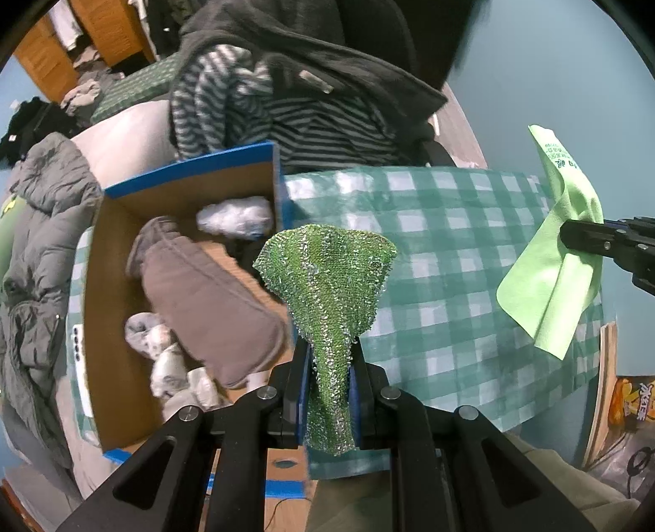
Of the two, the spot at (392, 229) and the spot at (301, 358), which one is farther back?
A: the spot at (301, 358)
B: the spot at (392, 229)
B
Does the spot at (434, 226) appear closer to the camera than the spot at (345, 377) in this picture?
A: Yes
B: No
B
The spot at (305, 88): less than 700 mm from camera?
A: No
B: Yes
B
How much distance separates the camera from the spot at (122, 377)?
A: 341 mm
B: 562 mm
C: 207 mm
C
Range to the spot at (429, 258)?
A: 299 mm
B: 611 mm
A
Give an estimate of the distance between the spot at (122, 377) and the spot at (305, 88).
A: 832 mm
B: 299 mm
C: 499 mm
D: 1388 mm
C
